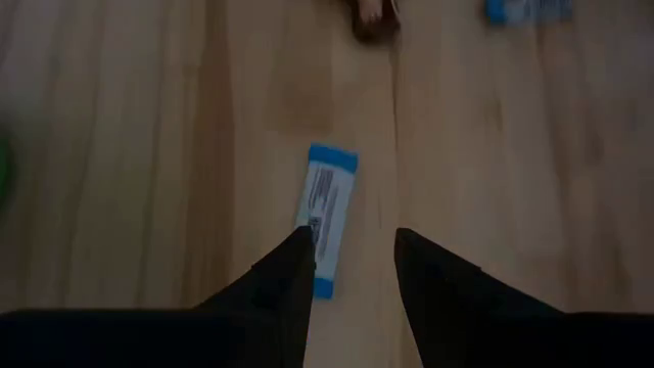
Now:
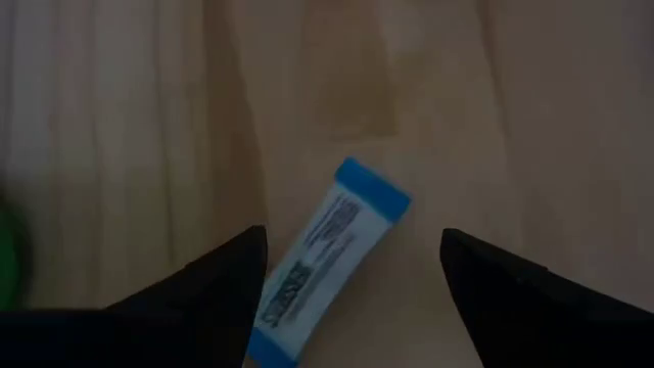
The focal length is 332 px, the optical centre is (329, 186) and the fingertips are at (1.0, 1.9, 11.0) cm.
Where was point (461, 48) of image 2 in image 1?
[378, 89]
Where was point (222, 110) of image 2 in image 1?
[211, 92]
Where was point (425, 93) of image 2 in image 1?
[353, 112]
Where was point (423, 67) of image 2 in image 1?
[354, 95]
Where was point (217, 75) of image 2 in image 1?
[211, 65]
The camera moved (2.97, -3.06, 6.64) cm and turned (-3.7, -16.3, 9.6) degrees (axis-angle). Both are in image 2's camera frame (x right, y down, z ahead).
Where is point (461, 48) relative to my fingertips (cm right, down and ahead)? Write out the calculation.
Same point in image 1: (378, 89)
Lens distortion: small
Corrected for the turn = (378, 89) rotated by (3.7, 16.3, -9.6) degrees = (462, 40)
Shift in y = 40 - 48 = -8 px, too small to triangulate
Estimated depth ≈ 15.3 cm
Right of the camera = (x - centre x) * depth / focal length = (461 - 329) * 15.3 / 332 = 6.1 cm
Down from the camera = (y - centre y) * depth / focal length = (48 - 186) * 15.3 / 332 = -6.4 cm
Offset = (right, down, depth) - fingertips = (6.1, -6.4, 15.3) - (1.0, 1.9, 11.0) = (5.1, -8.3, 4.3) cm
Between the fingers? no
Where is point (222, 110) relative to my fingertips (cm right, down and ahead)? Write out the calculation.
Same point in image 1: (211, 92)
Lens distortion: small
Corrected for the turn = (211, 92) rotated by (3.7, 16.3, -9.6) degrees = (294, 88)
Shift in x = 294 - 222 = 72 px
Pixels from centre = 294 - 329 = -35 px
Depth = (focal length * move right - pixels from centre * move ahead) / shift = (332 * 2.97 - (-35) * 6.64) / 72 = (986.04 - (-232.4)) / 72 = 1218.44 / 72 = 16.9 cm
Right of the camera = (x - centre x) * depth / focal length = (222 - 329) * 16.9 / 332 = -5.4 cm
Down from the camera = (y - centre y) * depth / focal length = (110 - 186) * 16.9 / 332 = -3.9 cm
Offset = (right, down, depth) - fingertips = (-5.4, -3.9, 16.9) - (1.0, 1.9, 11.0) = (-6.4, -5.8, 5.9) cm
Between the fingers? no
